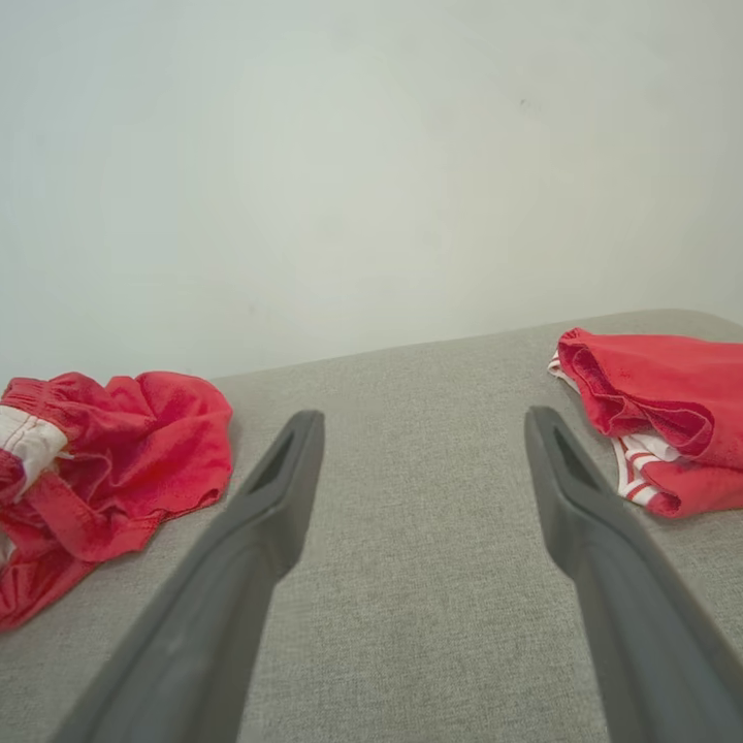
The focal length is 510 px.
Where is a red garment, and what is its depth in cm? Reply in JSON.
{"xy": [91, 460], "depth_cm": 26.9}
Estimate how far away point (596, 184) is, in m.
0.60
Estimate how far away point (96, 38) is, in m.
0.49
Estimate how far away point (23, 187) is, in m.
0.55
